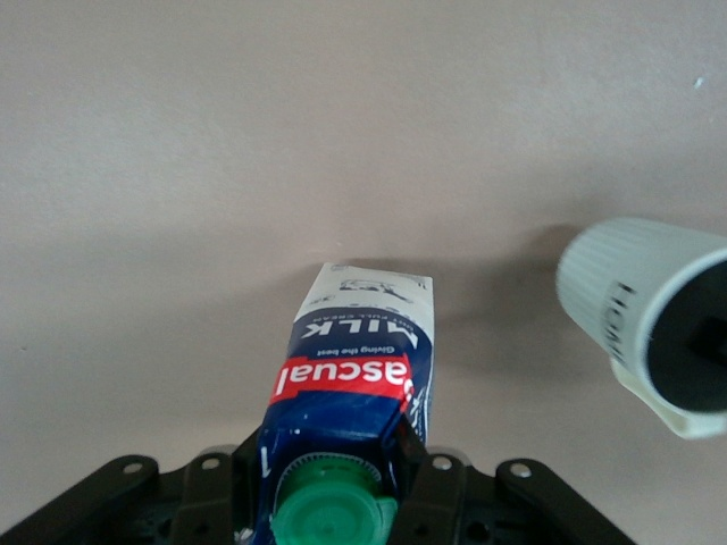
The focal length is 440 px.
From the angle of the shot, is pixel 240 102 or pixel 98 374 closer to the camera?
pixel 240 102

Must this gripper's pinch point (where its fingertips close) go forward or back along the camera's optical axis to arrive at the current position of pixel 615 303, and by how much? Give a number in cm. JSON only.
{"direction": "forward", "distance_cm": 6.7}

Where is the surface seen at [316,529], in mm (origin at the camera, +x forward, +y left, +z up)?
(114, 13, -66)

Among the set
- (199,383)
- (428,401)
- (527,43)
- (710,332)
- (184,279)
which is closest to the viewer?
(428,401)

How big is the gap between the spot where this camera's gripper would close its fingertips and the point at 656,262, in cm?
17.9

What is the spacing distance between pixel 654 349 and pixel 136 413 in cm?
37.0

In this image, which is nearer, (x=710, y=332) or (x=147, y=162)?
(x=710, y=332)

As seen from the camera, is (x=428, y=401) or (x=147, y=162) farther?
(x=147, y=162)

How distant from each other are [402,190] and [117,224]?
21.0 cm

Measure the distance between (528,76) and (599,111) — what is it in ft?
0.173

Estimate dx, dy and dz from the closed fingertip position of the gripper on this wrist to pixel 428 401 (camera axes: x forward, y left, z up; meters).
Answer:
(0.010, -0.035, 0.013)

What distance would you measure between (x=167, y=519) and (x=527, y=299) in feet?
0.911

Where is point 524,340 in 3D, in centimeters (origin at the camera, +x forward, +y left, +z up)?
(33.1, -11.8, -4.7)

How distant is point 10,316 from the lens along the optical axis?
34.4cm

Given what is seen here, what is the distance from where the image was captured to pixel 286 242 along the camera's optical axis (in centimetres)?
32.0

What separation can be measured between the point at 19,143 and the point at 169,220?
0.117 metres

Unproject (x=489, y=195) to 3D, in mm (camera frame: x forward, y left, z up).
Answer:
(306, -85, 57)

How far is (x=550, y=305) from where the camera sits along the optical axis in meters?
0.323

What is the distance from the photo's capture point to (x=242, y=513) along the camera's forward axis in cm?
8.9

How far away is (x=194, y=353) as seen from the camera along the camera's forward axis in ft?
1.133

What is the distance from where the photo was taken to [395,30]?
0.926 feet

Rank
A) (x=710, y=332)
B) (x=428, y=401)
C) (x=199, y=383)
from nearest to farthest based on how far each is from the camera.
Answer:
(x=428, y=401) < (x=710, y=332) < (x=199, y=383)

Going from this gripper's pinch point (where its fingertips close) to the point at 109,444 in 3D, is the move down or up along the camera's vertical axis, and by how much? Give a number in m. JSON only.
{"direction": "down", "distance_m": 0.079}

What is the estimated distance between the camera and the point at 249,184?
311mm

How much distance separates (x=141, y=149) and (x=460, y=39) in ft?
0.754

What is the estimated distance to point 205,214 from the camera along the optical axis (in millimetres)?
317

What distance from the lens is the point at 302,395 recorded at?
13.3 centimetres
